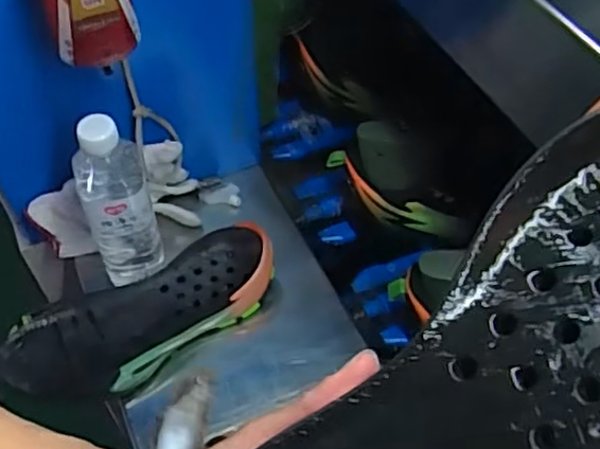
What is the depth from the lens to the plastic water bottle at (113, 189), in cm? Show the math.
Edge pixels: (90, 114), (134, 284)
Actual span across the view ≈ 16.1 cm
Apparent span = √((134 − 90)² + (284 − 114)²) = 176 px
Focal length ≈ 680 px
Depth = focal length × actual span / apparent span = 680 × 16.1 / 176 = 62.2 cm
